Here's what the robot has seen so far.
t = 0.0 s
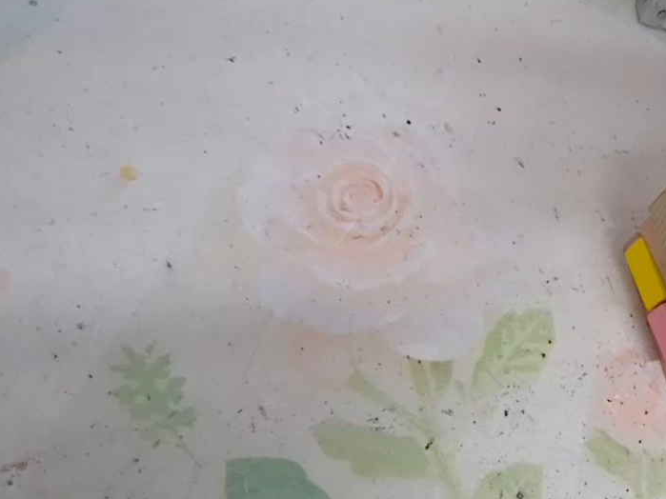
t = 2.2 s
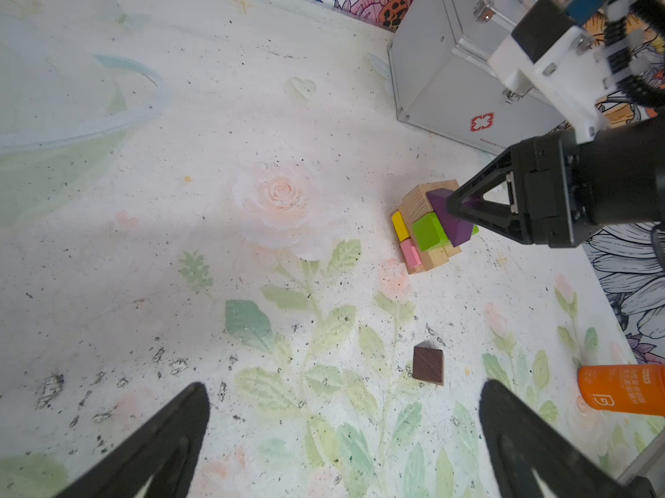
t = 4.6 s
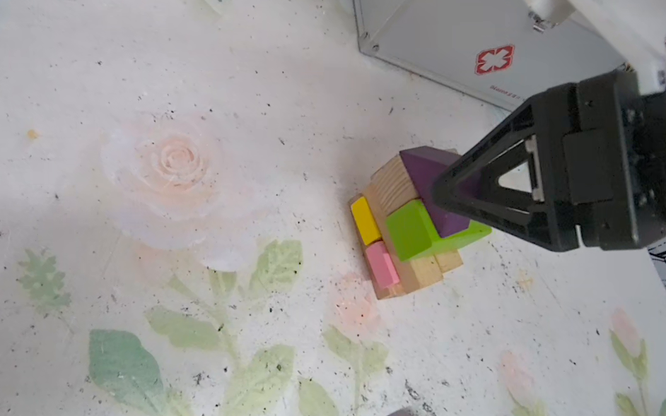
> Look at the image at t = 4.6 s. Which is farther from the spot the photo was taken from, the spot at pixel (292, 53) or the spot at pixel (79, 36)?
spot at pixel (292, 53)
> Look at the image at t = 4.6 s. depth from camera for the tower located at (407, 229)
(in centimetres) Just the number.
31.1
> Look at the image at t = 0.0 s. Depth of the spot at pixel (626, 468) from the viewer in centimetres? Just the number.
25.8
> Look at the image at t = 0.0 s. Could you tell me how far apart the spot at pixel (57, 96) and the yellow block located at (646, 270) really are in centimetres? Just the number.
25.0
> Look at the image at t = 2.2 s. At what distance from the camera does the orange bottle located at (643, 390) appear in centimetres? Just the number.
31.7
